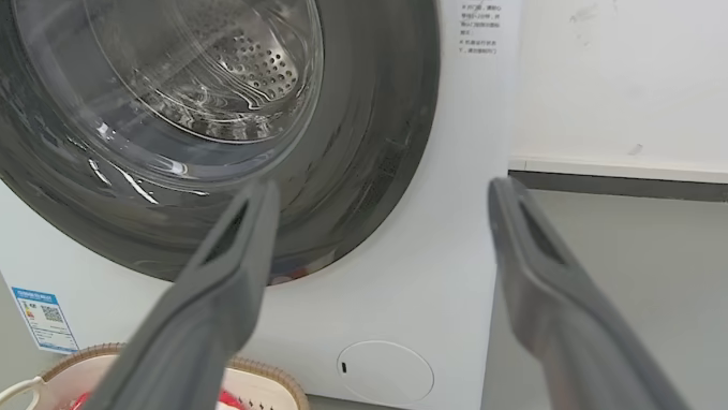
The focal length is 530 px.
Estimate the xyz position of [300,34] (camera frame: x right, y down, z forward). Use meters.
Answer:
(-0.057, -0.151, 0.459)

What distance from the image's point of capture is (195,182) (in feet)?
1.780

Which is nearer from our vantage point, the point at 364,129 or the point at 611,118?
the point at 364,129

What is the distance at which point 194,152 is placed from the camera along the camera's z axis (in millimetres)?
562

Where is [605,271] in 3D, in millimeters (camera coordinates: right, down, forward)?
(417, 113, 912)

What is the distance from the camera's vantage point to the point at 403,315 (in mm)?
574

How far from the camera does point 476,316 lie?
55.5 centimetres

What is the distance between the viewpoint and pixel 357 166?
0.439m

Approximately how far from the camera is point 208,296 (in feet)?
0.274

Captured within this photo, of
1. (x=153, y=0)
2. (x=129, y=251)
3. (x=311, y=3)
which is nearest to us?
(x=311, y=3)

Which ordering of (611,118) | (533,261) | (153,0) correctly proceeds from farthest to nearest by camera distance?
(611,118) → (153,0) → (533,261)

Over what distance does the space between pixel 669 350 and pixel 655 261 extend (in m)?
0.214

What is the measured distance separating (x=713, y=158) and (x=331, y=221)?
916mm

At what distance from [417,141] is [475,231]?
133mm

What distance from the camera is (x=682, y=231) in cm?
99.1

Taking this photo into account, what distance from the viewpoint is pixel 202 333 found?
8.0 cm

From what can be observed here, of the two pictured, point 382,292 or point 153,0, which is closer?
point 153,0

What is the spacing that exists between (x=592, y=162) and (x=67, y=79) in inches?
37.10

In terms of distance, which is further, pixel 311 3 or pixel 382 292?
pixel 382 292

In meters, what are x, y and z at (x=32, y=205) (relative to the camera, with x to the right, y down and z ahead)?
(-0.347, 0.000, 0.554)

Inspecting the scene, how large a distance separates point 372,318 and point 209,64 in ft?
1.029

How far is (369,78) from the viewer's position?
39.7 centimetres

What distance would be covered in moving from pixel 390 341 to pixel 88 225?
34.6 cm
